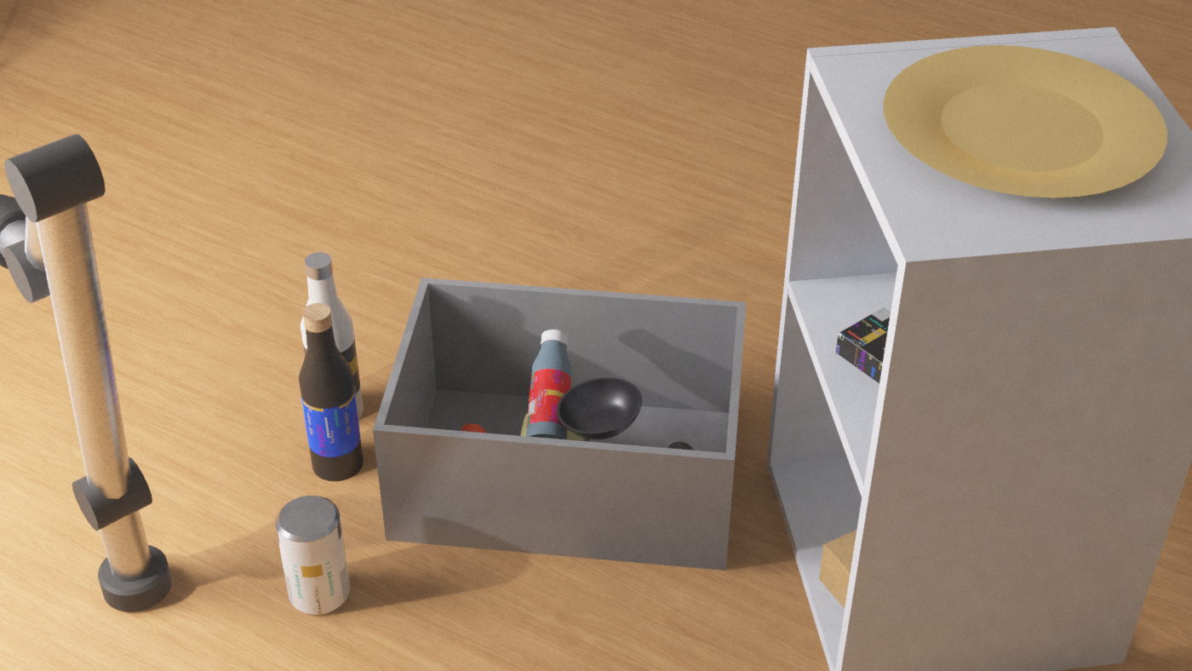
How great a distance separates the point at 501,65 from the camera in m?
2.601

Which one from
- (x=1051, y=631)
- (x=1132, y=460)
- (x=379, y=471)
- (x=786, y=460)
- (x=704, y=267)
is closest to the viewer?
(x=1132, y=460)

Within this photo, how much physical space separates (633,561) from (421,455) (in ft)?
0.877

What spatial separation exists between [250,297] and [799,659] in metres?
0.894

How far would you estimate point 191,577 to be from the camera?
1.783m

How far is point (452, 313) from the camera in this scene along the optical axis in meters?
1.930

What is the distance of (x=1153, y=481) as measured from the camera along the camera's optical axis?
1.519m

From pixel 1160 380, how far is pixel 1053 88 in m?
0.283

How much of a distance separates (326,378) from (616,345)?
34.9 cm

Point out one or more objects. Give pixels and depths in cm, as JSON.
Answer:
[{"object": "bowl", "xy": [599, 408], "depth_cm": 181.3}, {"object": "can", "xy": [313, 554], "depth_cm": 167.9}]

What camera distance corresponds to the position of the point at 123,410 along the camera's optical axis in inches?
78.19

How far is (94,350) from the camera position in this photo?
1485mm

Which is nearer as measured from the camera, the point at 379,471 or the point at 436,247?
the point at 379,471

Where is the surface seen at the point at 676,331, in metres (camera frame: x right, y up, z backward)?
(0.094, 0.004, -1.908)

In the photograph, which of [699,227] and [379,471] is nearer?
[379,471]

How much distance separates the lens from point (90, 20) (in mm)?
2708

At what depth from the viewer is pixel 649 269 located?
2.201 m

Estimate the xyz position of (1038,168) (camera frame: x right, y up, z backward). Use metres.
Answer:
(0.379, 0.143, -1.399)
